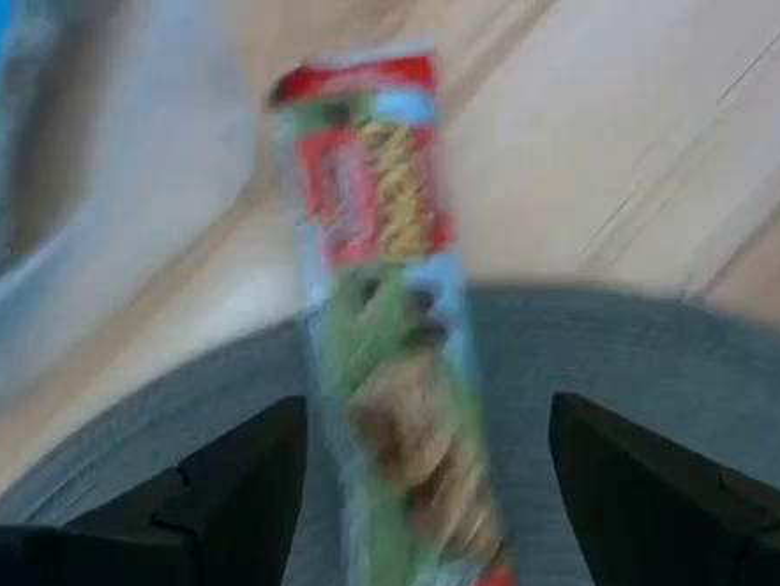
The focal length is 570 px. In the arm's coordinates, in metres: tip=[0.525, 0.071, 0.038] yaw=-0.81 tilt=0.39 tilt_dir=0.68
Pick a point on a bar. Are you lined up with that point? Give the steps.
Bar: at (396, 336)
Spot straight below the gripper: (425, 412)
Offset right in the image ≈ -0.007 m
Offset up in the image ≈ 0.018 m
Image right, in the arm's axes = (cos(yaw), sin(yaw)) = (cos(-0.81), sin(-0.81)) = (0.689, -0.724)
Image up, in the arm's axes = (-sin(yaw), cos(yaw)) = (0.724, 0.689)
Move = offset right × image right + offset up × image up = -0.007 × (0.689, -0.724) + 0.018 × (0.724, 0.689) = (0.008, 0.017) m
New position = tip + move = (0.525, 0.071) + (0.008, 0.017) = (0.533, 0.088) m
Length of the move = √(0.008² + 0.017²) = 0.019 m
Lined up (within 0.02 m)? 0.019 < 0.02, so yes
